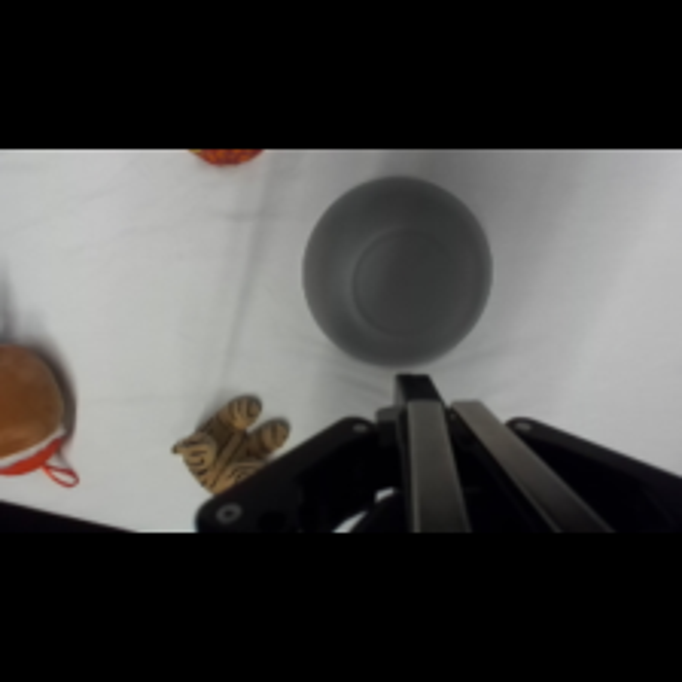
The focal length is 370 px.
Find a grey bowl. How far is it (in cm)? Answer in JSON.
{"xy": [400, 272], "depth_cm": 28.7}
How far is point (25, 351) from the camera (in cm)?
34.2
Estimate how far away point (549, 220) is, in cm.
33.3
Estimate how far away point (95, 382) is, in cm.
37.4
